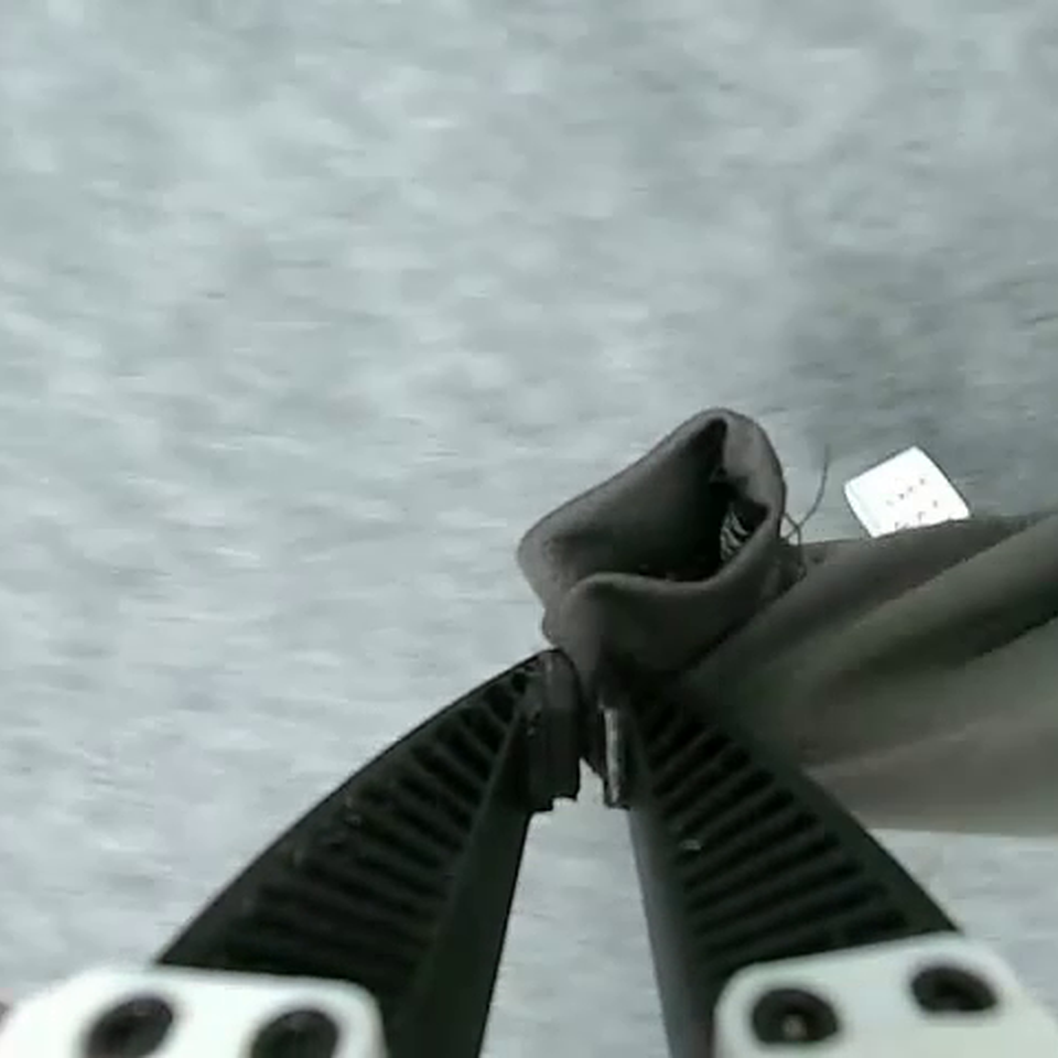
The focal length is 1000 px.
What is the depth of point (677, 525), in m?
0.154
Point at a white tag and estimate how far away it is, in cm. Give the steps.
Position in the image: (904, 494)
Endpoints: (861, 521), (945, 479)
Size in the image = √((945 − 861)² + (521 − 479)²) = 94 px
True size ≈ 1.7 cm
Distance = focal length × true size ÷ size in the image = 1000 × 1.7 ÷ 94 = 18.1 cm
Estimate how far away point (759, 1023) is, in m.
0.072
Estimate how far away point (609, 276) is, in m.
0.172
